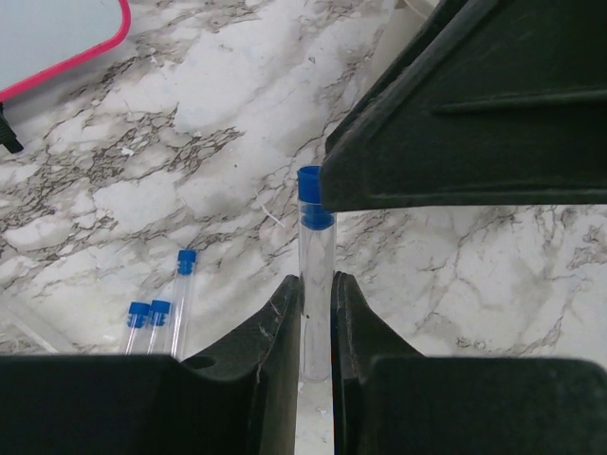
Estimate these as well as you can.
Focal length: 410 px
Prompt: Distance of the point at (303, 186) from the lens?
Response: around 5.1 inches

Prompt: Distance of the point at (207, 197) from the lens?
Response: around 13.2 inches

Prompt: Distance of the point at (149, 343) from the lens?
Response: around 11.6 inches

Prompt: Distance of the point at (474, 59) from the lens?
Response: around 3.7 inches

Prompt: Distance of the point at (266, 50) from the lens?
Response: around 15.0 inches

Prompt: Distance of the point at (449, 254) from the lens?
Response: around 14.4 inches

